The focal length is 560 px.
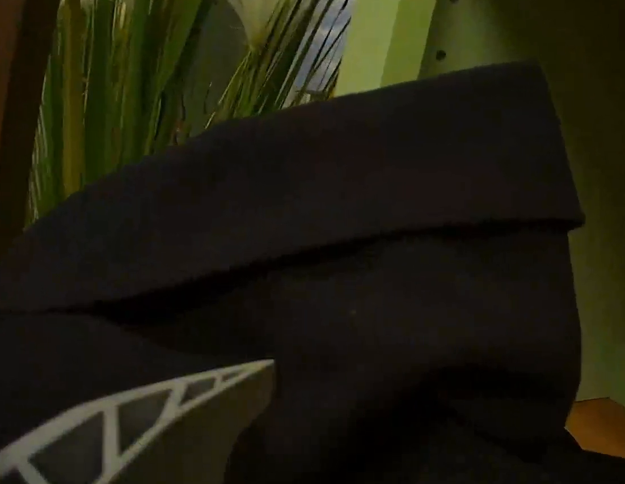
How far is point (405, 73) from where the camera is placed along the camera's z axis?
24.6cm

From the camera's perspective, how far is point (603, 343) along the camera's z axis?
1.269 ft

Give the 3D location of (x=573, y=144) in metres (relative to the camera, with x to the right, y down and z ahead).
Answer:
(0.162, -0.063, 0.325)

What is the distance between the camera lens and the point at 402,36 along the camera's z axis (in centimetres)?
24.1

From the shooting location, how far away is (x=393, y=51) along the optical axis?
0.795 feet

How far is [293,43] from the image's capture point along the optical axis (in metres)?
0.698

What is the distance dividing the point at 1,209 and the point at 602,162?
0.467 meters

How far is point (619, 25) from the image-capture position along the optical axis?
31.6cm

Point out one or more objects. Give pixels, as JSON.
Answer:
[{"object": "black cloth", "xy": [338, 291]}]

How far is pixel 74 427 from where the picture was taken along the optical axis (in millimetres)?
81

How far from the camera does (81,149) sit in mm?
650

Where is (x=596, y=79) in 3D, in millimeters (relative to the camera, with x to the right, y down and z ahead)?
(176, -105, 318)
